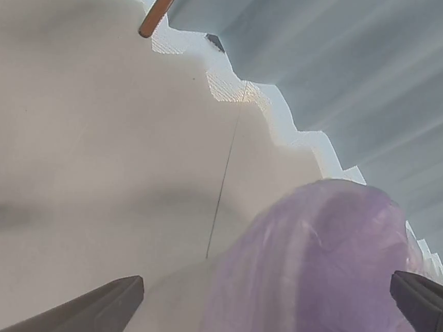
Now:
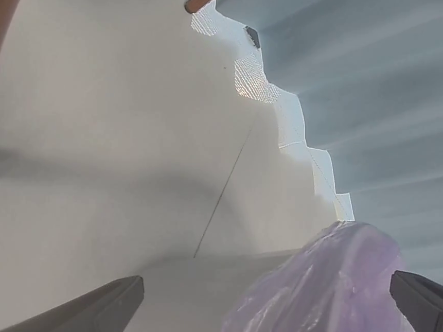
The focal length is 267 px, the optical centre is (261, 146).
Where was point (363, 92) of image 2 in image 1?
[337, 62]
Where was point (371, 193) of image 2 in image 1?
[379, 159]
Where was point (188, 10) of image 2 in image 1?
[143, 34]
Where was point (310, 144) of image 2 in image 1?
[301, 128]
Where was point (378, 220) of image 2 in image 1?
[391, 183]
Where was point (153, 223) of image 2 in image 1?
[155, 241]
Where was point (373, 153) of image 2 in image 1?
[367, 120]
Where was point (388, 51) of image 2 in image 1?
[346, 14]
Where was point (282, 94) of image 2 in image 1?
[260, 89]
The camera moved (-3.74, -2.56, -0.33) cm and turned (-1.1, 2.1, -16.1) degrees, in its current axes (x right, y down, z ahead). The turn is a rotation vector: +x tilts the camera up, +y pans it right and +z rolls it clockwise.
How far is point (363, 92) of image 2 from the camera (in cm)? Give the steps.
Same point in image 1: (337, 62)
Lens distortion: too large to triangulate
Estimated depth ≈ 60.2 cm
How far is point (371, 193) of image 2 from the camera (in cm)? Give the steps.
Same point in image 1: (379, 159)
Lens distortion: too large to triangulate
Estimated depth ≈ 80.7 cm
